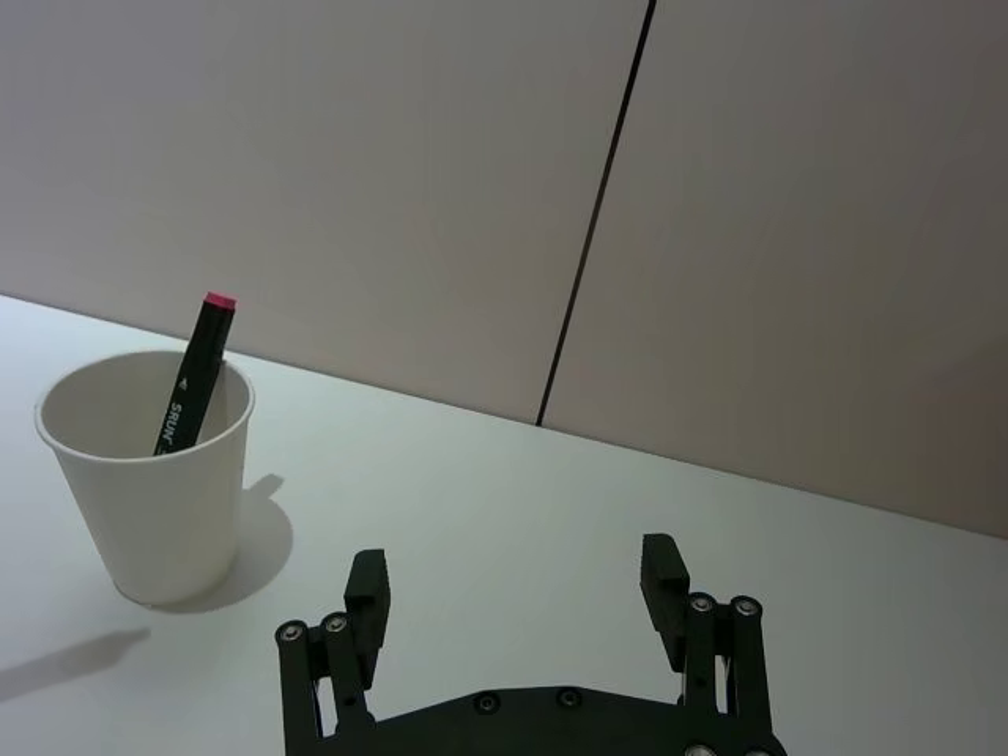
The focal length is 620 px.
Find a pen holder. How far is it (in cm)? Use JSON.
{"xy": [159, 512], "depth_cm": 28.4}
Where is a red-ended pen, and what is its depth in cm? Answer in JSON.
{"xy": [205, 353], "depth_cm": 31.0}
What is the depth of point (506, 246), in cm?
44.5
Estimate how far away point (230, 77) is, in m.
0.41
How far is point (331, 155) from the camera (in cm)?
42.9
